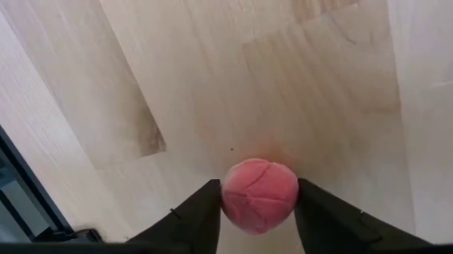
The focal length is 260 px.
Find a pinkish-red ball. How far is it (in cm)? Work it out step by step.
Pixel: (260, 196)
Edges: (227, 173), (289, 214)
Apparent span = sqrt((289 - 227)**2 + (214 - 173)**2) = 74 px
Real span ~ 2.7 cm
Depth = focal length * real span / apparent span = 260 * 2.7 / 74 = 9.5 cm
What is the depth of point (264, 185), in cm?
9.0
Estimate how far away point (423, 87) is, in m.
0.08
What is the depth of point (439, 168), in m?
0.09
